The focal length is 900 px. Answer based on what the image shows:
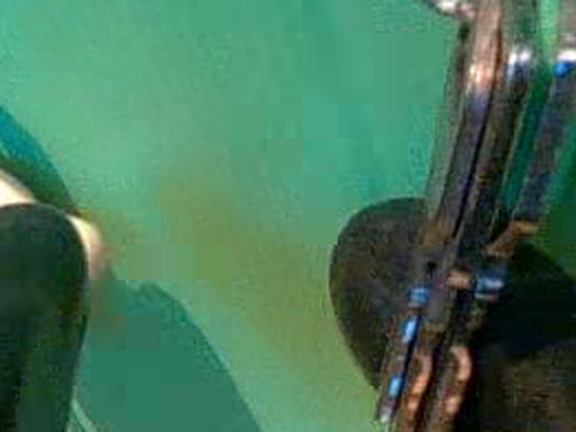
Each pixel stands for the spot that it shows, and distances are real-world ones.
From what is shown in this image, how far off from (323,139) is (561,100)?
0.122ft

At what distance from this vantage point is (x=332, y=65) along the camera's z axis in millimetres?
95

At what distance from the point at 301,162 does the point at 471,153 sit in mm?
37

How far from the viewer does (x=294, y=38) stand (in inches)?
3.76

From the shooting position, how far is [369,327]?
0.301ft

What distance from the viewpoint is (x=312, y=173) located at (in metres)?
0.11

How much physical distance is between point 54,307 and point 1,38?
0.05 m

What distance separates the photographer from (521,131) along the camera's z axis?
71 millimetres

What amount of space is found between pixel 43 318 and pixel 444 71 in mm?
46

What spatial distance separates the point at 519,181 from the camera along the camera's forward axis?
73 mm

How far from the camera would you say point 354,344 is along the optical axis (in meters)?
0.10

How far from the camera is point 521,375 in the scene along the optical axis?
7.6 cm

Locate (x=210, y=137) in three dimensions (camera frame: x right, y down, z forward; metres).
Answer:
(-0.010, -0.010, 0.112)

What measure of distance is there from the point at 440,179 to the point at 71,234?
5.0 centimetres

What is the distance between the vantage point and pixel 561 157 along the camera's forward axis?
0.236ft

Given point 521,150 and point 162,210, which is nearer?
point 521,150

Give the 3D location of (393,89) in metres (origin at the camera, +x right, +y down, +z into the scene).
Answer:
(0.010, -0.013, 0.092)

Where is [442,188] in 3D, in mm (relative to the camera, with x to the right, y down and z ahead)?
(12, -2, 74)

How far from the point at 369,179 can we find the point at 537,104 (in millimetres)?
34
